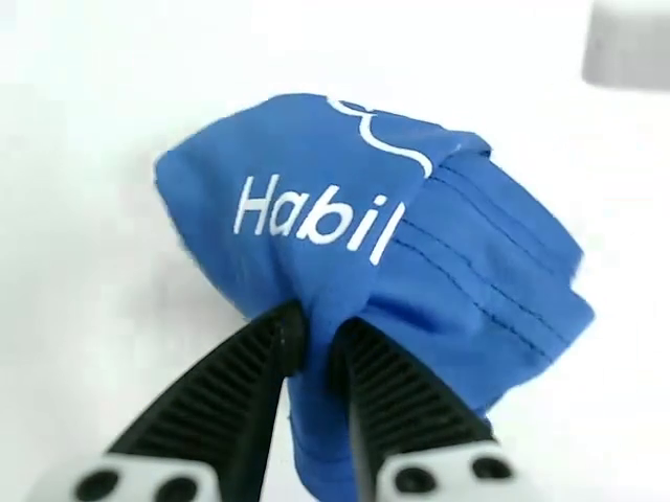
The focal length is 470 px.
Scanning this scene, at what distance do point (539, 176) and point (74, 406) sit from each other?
344 mm

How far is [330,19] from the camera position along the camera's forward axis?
333mm

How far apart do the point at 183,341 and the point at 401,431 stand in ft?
0.850

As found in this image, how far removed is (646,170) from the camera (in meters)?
0.301

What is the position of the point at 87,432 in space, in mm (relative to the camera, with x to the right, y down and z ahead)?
(-166, 120, 317)

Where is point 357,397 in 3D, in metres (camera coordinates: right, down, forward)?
(0.005, 0.030, 0.098)

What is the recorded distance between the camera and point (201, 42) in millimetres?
339

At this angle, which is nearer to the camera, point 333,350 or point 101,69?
point 333,350

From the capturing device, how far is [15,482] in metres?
0.318

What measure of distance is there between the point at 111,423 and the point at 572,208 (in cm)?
33.3

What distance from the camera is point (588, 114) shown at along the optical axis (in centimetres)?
30.8

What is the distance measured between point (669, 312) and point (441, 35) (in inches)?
9.08

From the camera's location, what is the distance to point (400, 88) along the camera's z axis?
0.323 m

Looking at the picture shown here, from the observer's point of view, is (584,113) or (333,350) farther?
(584,113)

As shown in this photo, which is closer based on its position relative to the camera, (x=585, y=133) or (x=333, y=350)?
(x=333, y=350)

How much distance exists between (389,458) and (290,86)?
29.4cm

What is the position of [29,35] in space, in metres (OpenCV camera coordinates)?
(-0.227, -0.163, 0.351)

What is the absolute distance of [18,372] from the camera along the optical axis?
0.325m

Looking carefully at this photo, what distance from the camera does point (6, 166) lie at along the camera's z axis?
0.341m

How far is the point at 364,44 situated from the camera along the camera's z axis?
0.329 meters
